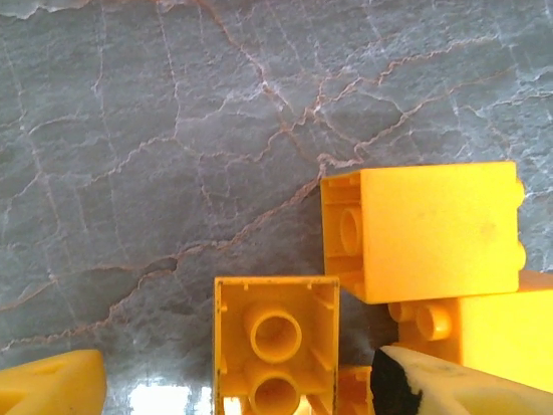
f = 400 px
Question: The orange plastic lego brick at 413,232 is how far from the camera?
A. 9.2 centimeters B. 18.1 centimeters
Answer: A

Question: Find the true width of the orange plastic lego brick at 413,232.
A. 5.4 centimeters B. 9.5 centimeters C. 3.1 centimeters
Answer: C

